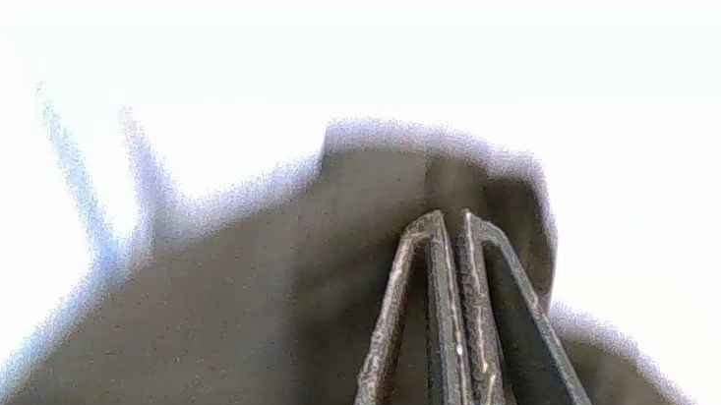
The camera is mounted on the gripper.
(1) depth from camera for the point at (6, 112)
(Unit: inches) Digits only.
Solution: 8.9
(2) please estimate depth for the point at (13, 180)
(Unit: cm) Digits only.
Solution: 21.0
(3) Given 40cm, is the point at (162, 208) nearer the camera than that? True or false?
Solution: true
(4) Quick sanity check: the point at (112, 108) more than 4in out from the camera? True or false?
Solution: true
